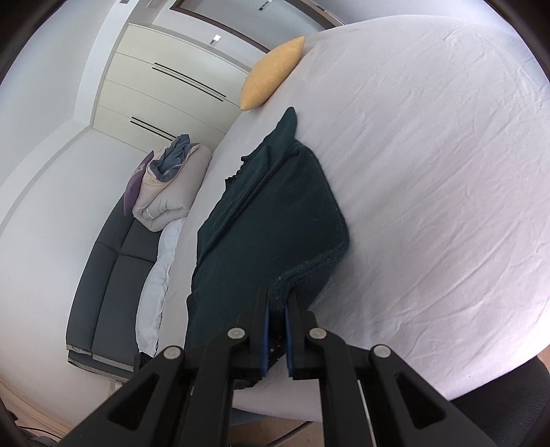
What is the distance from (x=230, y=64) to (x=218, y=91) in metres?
0.377

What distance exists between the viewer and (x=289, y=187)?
294 mm

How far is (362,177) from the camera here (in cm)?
18.7

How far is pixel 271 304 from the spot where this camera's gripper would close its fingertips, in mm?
23

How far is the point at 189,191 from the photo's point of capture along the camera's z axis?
4.514 feet

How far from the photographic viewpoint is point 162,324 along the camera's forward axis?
2.882 ft

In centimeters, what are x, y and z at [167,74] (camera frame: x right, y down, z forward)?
(-124.2, -190.1, 163.9)

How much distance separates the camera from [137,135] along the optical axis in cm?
213.5

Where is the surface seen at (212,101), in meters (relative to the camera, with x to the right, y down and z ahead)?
(-0.745, -1.632, 2.046)

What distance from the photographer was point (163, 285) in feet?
3.696

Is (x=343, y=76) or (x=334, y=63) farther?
(x=334, y=63)

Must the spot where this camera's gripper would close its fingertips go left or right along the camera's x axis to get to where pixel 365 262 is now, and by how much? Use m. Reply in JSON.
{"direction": "right", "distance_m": 0.070}

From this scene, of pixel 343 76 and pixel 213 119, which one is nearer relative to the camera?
pixel 343 76

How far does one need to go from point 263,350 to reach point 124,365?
1654mm

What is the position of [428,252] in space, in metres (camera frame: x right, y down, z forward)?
(0.100, 0.009, 0.111)

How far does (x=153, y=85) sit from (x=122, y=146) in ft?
3.147

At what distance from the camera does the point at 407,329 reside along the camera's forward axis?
4.10 inches

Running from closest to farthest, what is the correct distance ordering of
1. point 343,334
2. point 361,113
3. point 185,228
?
point 343,334 < point 361,113 < point 185,228

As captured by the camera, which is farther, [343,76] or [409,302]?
[343,76]

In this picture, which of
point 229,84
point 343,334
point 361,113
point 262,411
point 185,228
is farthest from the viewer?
point 229,84

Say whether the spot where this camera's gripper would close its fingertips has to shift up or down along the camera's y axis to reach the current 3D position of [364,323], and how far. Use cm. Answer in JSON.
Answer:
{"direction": "down", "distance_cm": 2.4}

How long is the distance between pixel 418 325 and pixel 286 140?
36.1 centimetres

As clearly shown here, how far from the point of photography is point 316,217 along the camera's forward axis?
0.221 m

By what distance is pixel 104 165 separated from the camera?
1851 mm

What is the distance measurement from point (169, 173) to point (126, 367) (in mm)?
1438

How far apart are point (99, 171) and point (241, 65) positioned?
6.918 ft

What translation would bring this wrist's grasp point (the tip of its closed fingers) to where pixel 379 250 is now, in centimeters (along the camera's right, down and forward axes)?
(7.8, -2.8, 1.6)
